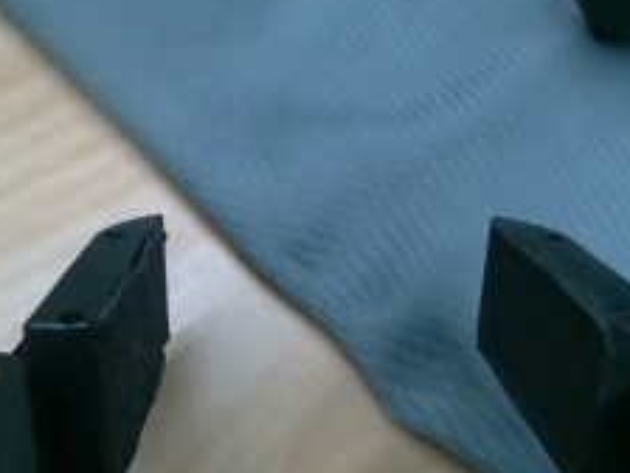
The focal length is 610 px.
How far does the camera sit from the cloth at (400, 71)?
14.9 centimeters
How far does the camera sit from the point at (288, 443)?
10.5 centimeters
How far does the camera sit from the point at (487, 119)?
14.5 centimeters
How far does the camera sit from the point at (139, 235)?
8.8 centimeters
